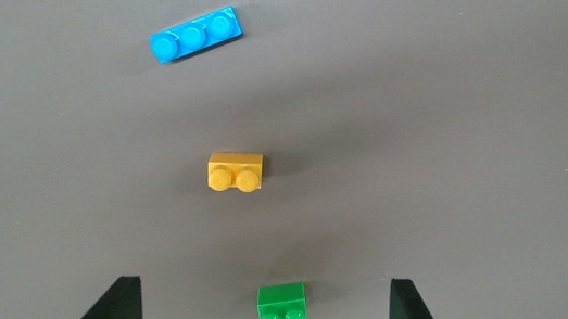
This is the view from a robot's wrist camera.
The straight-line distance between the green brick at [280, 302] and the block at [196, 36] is 13.7 in.
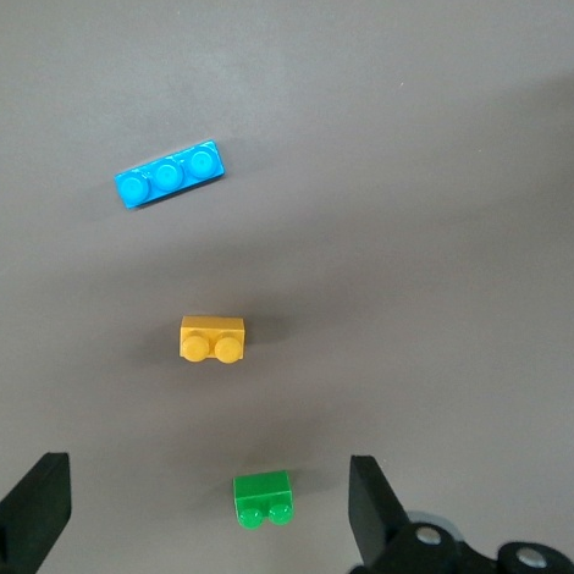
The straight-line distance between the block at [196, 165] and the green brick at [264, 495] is 13.9 in.
